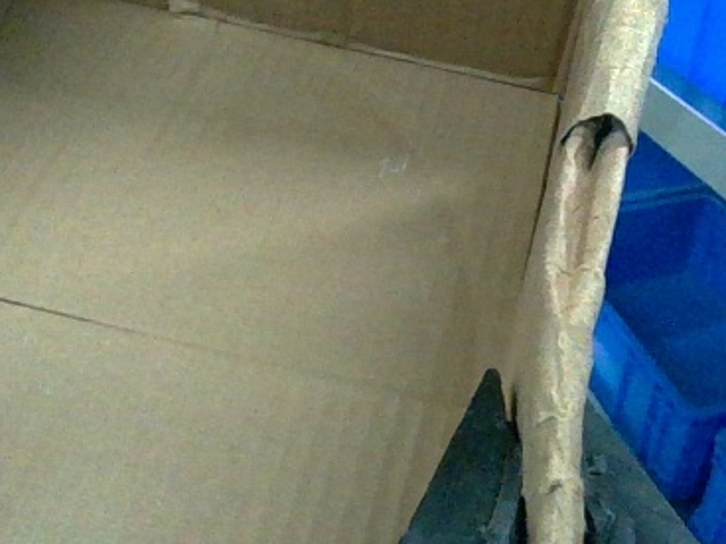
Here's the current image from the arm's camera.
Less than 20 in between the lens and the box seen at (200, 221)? yes
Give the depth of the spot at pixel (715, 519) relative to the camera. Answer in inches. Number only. 36.0
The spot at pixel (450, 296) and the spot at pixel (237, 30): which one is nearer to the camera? spot at pixel (450, 296)
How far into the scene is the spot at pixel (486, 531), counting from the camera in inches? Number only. 2.7
